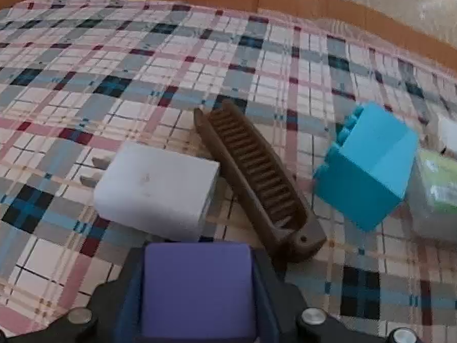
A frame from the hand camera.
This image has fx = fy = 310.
Prompt: In a mirror-image copy of this photo, is the blue toy brick at (366, 170) to the right or left of the brown comb?
A) right
B) left
Response: B

Prompt: If the white charger and the brown comb traded places in a tray, with the brown comb moving to where the white charger is, which way in the image would the brown comb move, left or right?
A) right
B) left
Response: B

Prompt: Scanning the photo from the right edge inward, does the white charger show up earlier than the blue toy brick at (366, 170)?
A) yes
B) no
Response: B

